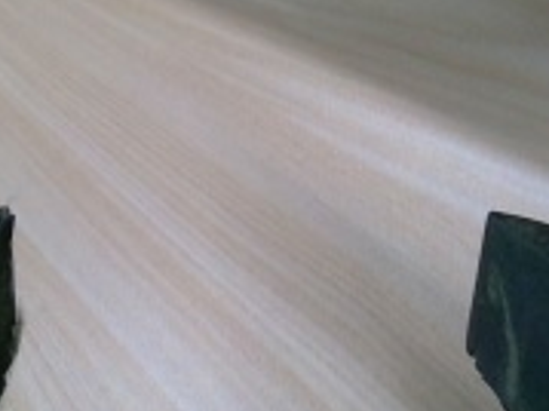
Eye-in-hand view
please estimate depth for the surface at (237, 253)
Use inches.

about 7.2 inches

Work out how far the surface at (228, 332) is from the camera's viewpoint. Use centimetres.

about 17.6 centimetres

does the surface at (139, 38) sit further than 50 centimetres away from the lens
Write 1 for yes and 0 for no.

0

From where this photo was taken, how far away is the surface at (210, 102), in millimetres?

about 209 millimetres

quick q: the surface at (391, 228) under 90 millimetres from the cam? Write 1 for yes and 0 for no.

0

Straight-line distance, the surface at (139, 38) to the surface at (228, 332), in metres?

about 0.116 metres

